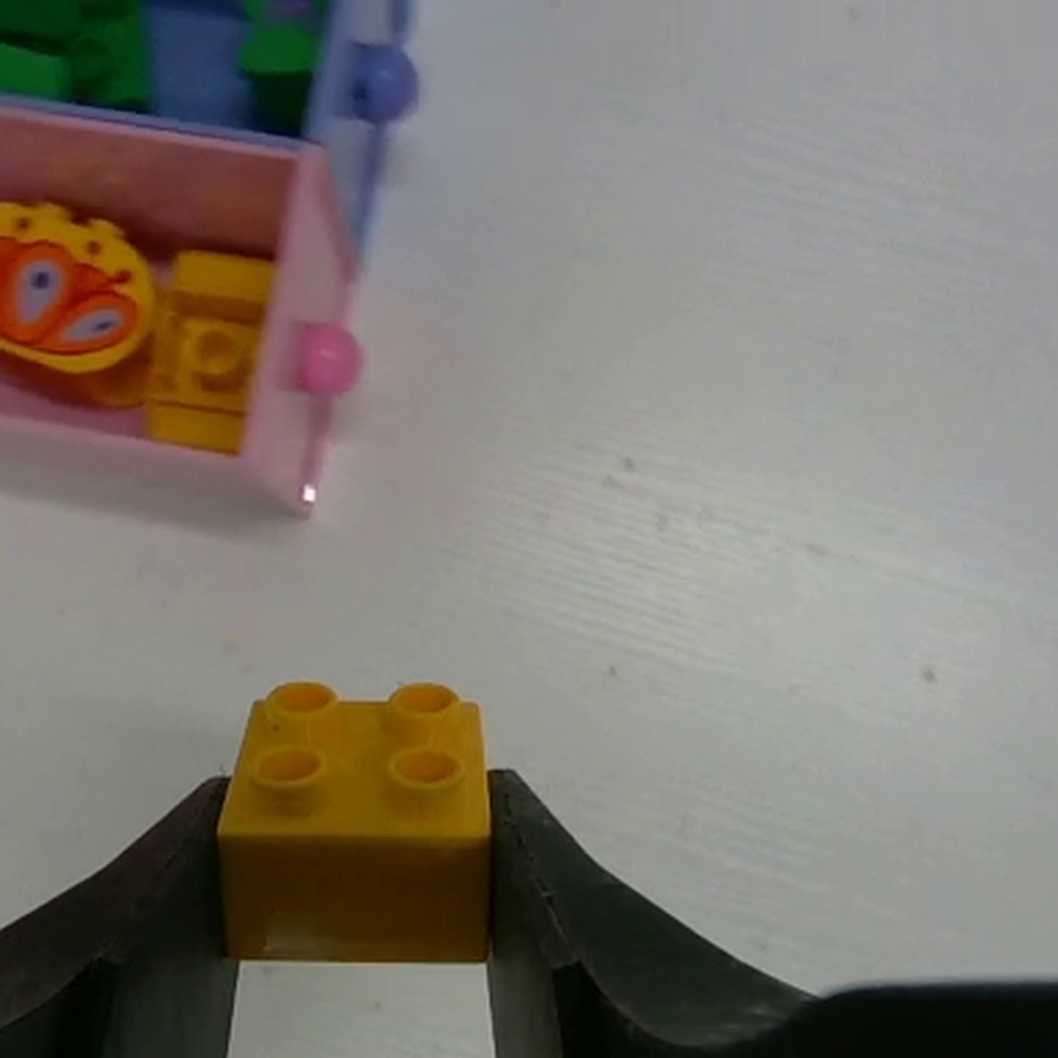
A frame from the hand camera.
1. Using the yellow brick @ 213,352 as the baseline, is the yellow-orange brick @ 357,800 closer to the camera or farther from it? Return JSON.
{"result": "closer"}
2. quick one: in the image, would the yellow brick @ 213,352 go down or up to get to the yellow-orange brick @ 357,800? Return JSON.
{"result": "down"}
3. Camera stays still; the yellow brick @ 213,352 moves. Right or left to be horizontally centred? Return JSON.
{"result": "right"}
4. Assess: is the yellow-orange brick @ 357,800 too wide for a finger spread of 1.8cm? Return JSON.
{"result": true}
